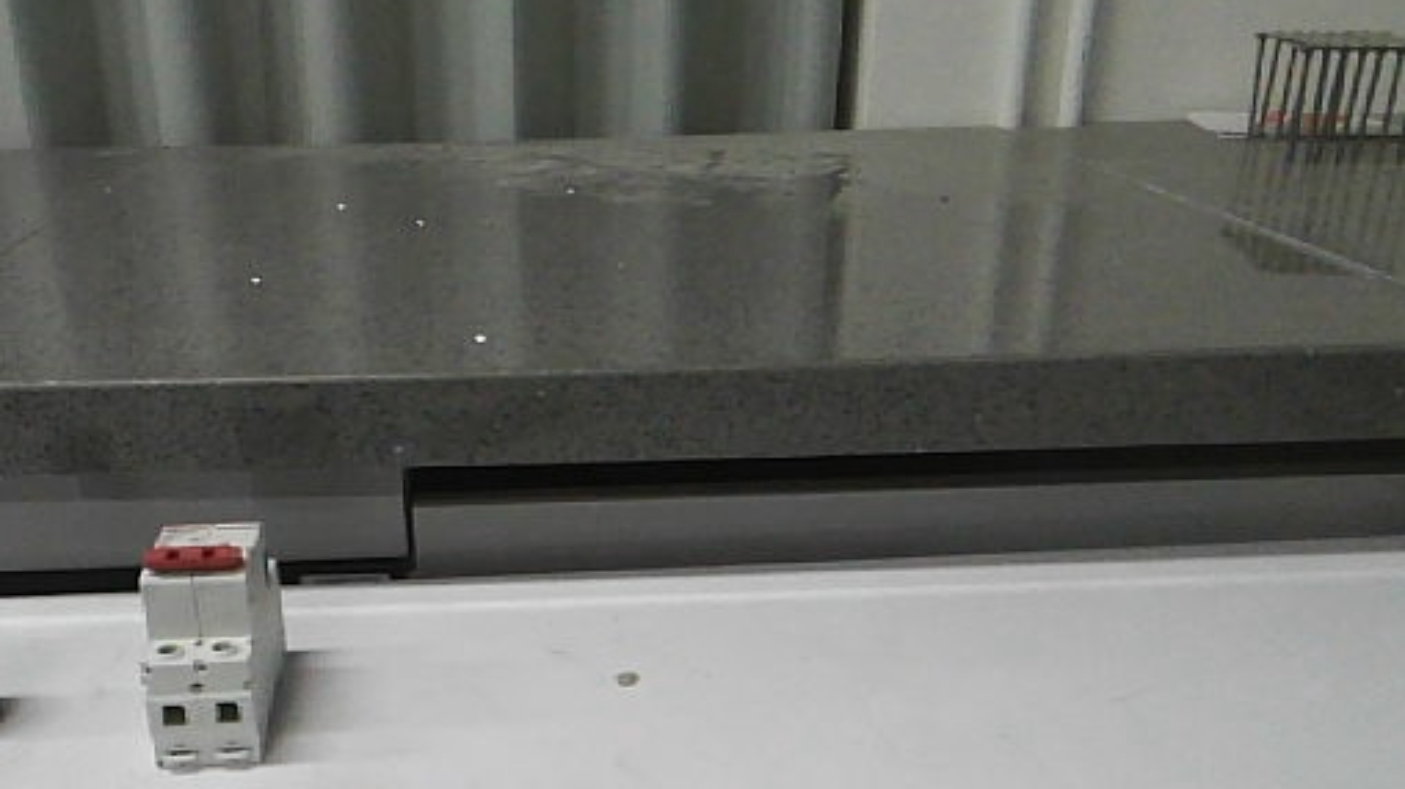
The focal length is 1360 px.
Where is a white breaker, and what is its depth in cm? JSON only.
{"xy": [211, 591], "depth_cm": 45.6}
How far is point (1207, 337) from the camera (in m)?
0.568
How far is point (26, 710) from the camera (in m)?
0.502
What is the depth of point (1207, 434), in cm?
56.5
